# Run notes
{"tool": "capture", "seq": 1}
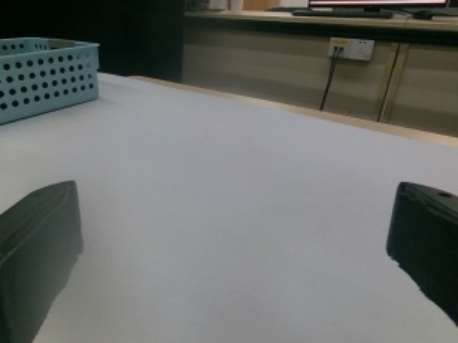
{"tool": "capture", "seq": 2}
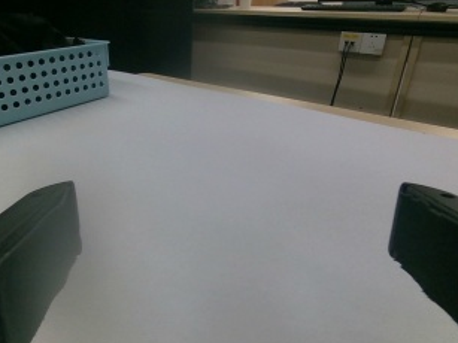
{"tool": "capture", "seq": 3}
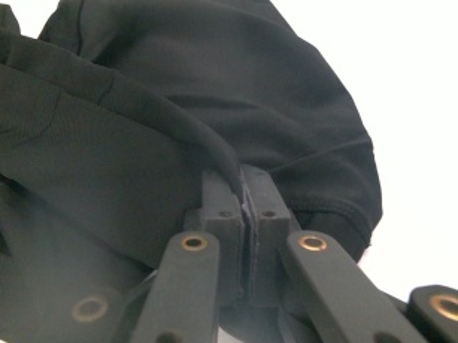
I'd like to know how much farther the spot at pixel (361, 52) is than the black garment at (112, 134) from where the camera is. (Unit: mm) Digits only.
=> 82
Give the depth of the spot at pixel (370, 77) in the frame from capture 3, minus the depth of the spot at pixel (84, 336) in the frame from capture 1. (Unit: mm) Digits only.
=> 47
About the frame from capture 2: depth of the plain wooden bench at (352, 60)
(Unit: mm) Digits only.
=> 1403
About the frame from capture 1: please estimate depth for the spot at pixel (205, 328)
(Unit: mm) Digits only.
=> 167
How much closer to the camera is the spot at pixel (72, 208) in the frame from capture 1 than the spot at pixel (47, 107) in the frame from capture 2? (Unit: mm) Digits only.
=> 349
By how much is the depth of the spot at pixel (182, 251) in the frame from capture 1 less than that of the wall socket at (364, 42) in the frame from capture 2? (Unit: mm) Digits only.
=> 1119
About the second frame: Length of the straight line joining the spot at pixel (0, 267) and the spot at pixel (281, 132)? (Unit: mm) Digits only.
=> 363
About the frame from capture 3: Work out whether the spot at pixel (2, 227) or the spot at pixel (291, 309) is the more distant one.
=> spot at pixel (2, 227)
